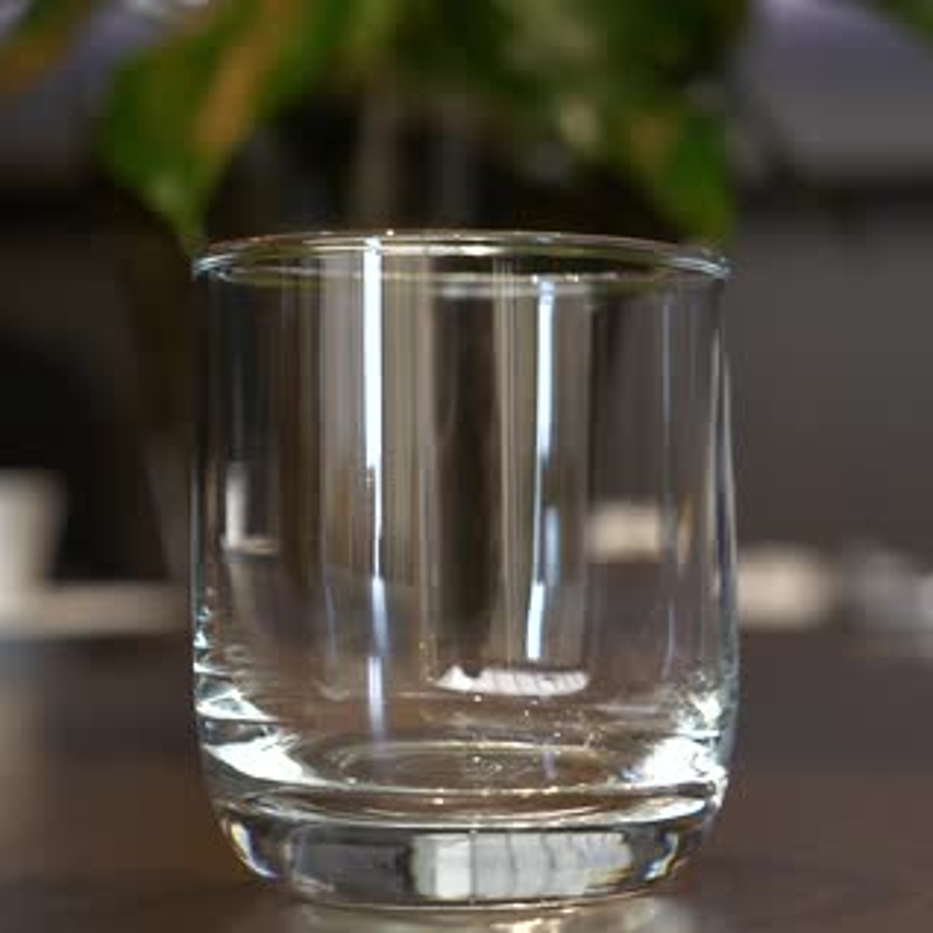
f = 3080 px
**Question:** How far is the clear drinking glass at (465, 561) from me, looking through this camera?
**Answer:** 0.433 meters

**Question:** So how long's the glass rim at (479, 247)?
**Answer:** 0.074 meters

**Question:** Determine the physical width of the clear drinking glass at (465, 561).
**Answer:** 0.076 meters

